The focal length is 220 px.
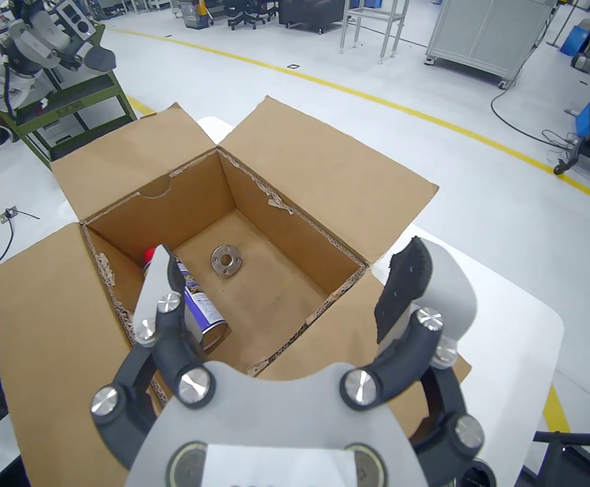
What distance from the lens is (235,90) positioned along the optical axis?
2171 millimetres

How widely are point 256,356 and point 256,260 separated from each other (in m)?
0.16

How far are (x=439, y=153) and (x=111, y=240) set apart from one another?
1.93 m

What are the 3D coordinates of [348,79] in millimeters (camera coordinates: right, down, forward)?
(630, -1647, 2220)

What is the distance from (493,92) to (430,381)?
3.29m

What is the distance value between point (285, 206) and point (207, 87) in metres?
2.61

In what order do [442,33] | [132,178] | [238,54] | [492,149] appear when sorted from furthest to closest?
[238,54], [442,33], [492,149], [132,178]

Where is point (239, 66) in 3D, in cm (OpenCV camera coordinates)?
(-59.0, -204.0, 253.1)

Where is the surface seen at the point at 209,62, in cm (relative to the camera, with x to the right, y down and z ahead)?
(-99.2, -218.8, 264.5)

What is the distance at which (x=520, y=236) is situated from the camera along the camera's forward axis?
1.13 m

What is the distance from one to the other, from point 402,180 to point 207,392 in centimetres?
27.4

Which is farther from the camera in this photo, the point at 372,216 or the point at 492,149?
the point at 492,149

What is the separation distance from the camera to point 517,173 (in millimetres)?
1406

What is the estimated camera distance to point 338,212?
264 mm

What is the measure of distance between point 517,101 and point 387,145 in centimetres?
179.5

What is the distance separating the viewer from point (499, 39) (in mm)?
1857

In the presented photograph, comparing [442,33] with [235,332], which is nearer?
[235,332]

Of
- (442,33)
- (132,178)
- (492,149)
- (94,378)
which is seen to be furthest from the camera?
(442,33)

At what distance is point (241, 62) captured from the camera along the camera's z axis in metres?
2.60

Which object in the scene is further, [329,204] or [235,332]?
[235,332]

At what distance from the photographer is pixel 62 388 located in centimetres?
18.1

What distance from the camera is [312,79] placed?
7.366ft

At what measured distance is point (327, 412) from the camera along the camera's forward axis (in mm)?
54
